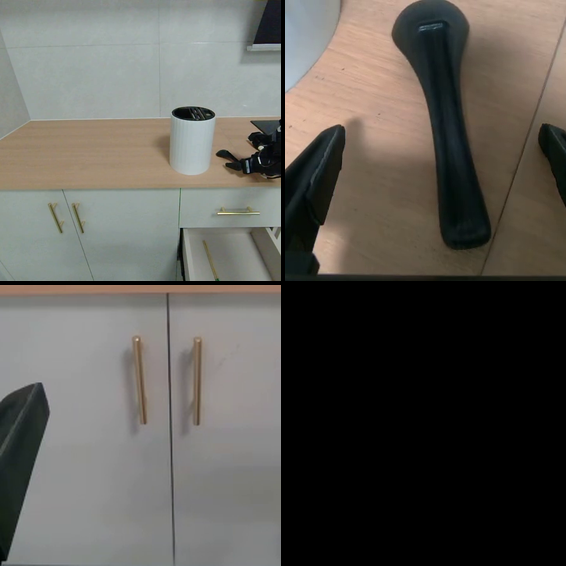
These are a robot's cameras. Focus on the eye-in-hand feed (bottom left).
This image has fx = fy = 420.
depth of the cabinet doors located at 71,459
72.3 cm or so.
Which is nearer to us in this shot, the surface at 194,554 or the surface at 42,333?
The surface at 42,333, by the look of it.
Give the depth of the surface at 238,346 relative to the camera.
Somewhere near 54.7 cm.
depth from camera for the surface at 140,365
It's roughly 54.5 cm from the lens.
